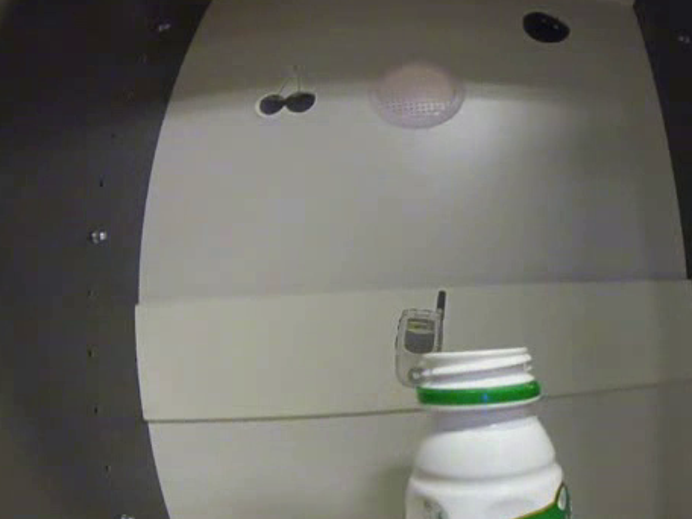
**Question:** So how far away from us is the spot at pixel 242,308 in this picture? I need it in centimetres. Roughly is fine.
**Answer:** I'd say 27 centimetres.

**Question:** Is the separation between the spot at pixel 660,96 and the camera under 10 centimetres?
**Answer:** No.

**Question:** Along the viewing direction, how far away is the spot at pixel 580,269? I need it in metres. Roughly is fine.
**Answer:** Somewhere near 0.27 metres.

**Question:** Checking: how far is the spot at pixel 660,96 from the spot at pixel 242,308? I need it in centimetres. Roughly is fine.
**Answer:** It comes to 32 centimetres.

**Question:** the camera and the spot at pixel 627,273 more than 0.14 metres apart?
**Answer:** Yes.

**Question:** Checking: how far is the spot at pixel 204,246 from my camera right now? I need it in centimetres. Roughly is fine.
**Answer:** Close to 28 centimetres.

